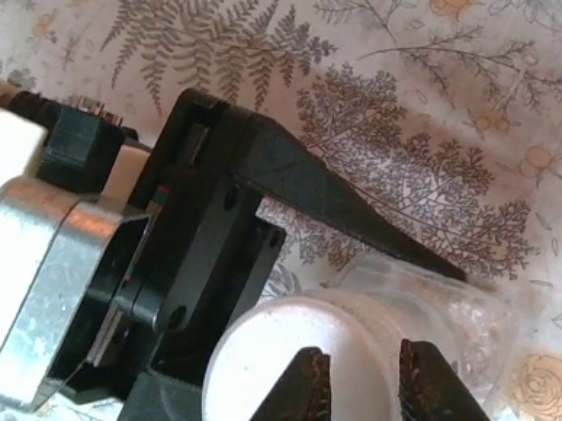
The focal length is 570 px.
Prompt: Compute the lateral displacement of the translucent white bottle cap at <260, 344> from the center of the fingertips.
Response: 0.8 inches left

Prompt: What's the along-axis gap between the gripper tips and the translucent white bottle cap at <260, 344>?
Response: About 0.3 inches

